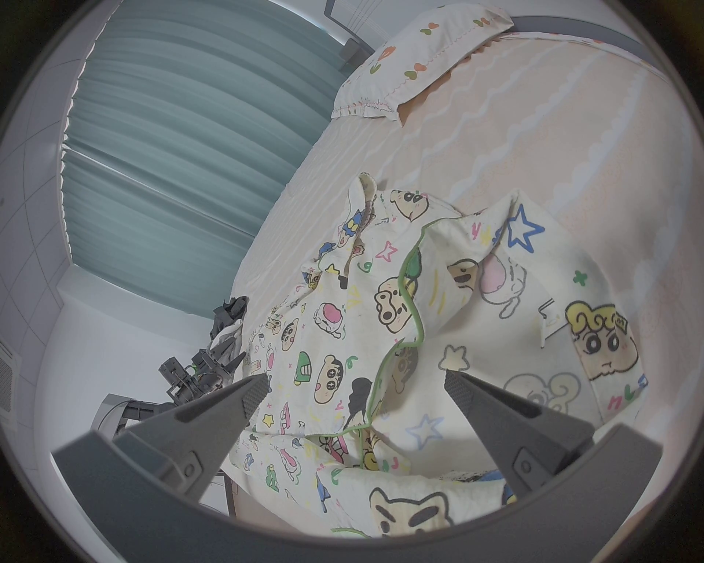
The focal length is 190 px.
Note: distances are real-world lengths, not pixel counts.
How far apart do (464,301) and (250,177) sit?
1640mm

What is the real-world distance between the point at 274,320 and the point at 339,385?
0.732 ft

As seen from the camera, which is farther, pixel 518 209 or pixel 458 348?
pixel 458 348

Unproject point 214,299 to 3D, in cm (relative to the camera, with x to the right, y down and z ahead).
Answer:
(-168.2, 20.9, 201.9)

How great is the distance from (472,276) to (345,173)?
0.359m

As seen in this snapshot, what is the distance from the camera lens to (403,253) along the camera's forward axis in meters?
0.164

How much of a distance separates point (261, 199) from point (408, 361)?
1.658 metres

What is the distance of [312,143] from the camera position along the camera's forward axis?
3.885 feet

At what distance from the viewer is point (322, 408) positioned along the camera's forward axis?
0.179 m

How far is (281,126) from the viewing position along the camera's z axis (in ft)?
3.440

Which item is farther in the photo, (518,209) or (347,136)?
(347,136)

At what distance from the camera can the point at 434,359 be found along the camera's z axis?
0.122m

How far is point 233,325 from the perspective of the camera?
0.631 meters

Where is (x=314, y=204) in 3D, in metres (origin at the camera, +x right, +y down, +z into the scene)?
(-0.094, -0.195, 0.455)

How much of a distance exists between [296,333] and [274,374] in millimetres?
86

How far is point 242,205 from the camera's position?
4.560 ft

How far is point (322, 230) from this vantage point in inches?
13.75

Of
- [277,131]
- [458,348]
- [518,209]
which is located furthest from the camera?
[277,131]

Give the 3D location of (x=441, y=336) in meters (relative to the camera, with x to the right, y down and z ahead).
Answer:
(0.064, 0.039, 0.124)

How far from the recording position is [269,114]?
96.7 centimetres

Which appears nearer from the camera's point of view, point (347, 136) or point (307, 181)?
point (347, 136)

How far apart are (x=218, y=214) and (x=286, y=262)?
1.447 m

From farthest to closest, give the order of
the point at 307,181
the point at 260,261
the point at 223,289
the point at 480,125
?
the point at 223,289 > the point at 260,261 > the point at 307,181 > the point at 480,125
